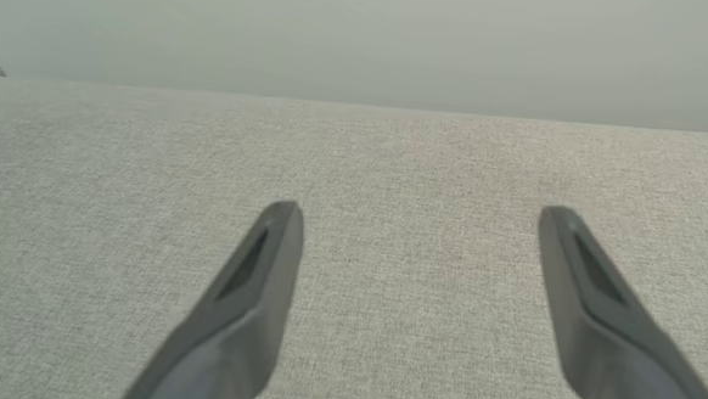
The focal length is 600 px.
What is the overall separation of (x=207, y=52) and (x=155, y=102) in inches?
10.52

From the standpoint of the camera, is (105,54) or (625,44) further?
(105,54)

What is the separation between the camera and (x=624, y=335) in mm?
78

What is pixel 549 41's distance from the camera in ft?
1.960

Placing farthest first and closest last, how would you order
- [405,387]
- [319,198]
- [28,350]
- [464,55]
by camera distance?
[464,55] > [319,198] > [28,350] > [405,387]

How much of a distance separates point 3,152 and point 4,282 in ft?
0.454

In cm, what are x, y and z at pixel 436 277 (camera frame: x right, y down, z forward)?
(4.2, 4.0, 30.4)

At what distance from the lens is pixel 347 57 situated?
0.677m

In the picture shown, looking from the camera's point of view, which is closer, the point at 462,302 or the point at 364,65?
the point at 462,302

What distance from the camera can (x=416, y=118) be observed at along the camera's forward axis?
45.9cm

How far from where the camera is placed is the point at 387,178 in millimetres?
379

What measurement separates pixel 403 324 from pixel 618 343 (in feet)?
0.689

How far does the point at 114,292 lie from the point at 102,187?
0.096 meters

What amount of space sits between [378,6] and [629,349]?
59.6 centimetres

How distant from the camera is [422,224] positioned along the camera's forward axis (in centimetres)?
33.8

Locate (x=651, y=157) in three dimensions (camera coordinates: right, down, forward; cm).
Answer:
(20.8, -2.9, 40.2)

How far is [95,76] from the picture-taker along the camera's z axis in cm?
80.6

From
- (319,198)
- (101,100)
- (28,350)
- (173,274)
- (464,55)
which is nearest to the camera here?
(28,350)

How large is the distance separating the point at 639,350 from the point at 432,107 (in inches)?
24.56

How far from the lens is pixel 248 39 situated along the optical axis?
70.1 centimetres

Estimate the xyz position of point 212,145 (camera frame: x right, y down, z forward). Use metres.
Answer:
(-0.096, -0.037, 0.414)

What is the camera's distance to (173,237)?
336 millimetres

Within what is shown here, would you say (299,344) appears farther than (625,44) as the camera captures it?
No
